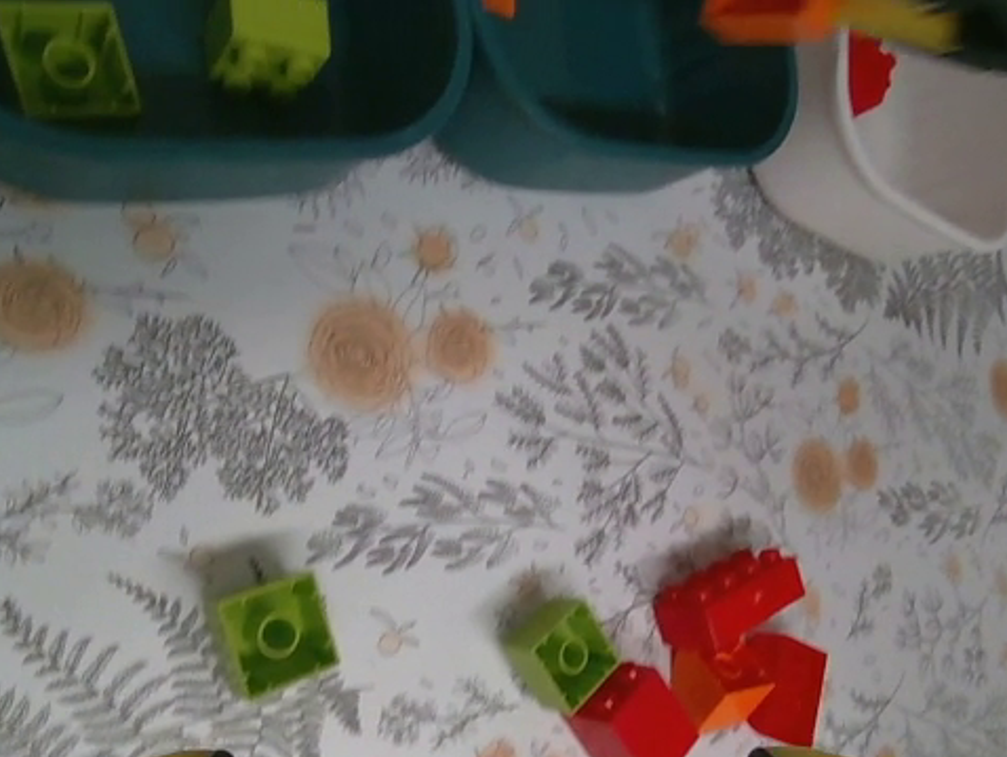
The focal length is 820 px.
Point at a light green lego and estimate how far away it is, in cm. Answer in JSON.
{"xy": [266, 26], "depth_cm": 25.3}
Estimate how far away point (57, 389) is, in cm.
24.5
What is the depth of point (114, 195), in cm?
23.3
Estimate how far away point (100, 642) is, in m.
0.245
